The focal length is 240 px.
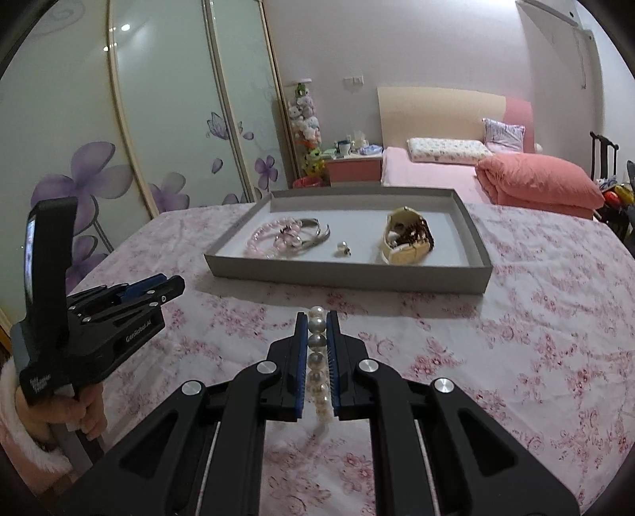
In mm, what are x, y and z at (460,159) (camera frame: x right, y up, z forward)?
(996, 684, 1394)

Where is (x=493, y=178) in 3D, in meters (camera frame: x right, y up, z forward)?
(0.891, 0.401, 0.953)

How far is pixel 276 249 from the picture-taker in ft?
1.018

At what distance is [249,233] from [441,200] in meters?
0.311

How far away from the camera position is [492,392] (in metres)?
0.124

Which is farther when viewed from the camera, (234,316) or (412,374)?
(234,316)

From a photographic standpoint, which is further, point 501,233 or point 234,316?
point 501,233

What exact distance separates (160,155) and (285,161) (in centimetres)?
135.5

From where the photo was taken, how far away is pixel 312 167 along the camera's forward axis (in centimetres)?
204.9

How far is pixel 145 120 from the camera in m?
0.782

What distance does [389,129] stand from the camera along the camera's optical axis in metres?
1.807

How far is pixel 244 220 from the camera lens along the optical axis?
0.365 metres

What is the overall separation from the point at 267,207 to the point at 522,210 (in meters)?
0.472

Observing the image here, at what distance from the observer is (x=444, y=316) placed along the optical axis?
0.194 m

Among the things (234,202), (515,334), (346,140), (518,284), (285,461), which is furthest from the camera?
(346,140)

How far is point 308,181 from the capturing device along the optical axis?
202.6 centimetres

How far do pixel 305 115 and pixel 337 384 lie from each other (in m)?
2.152

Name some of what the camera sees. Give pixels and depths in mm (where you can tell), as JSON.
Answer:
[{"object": "pink floral tablecloth", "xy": [535, 337]}, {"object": "grey tray", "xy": [345, 276], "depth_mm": 235}, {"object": "pink quilt", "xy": [535, 183]}, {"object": "nightstand", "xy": [353, 165], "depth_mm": 1829}, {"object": "silver bangle", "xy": [314, 234]}, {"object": "pink bead bracelet", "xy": [266, 238]}]
